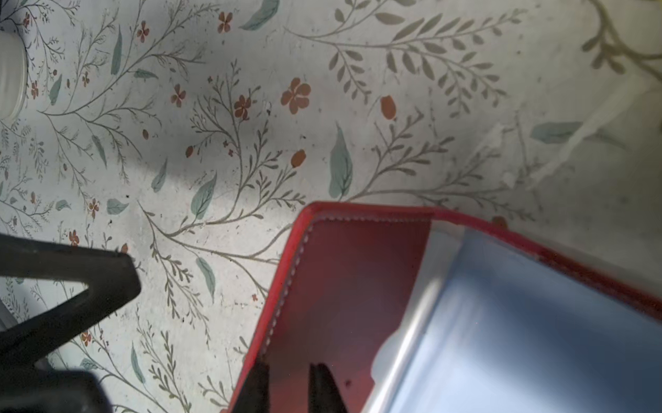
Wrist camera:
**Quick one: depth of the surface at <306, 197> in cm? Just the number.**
17.0

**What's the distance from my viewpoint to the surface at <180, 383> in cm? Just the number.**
22.2

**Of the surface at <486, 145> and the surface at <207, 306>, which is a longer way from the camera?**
surface at <207, 306>

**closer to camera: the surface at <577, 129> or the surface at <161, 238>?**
surface at <577, 129>

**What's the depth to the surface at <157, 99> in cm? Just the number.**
22.4

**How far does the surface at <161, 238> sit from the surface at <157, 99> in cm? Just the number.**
8.7

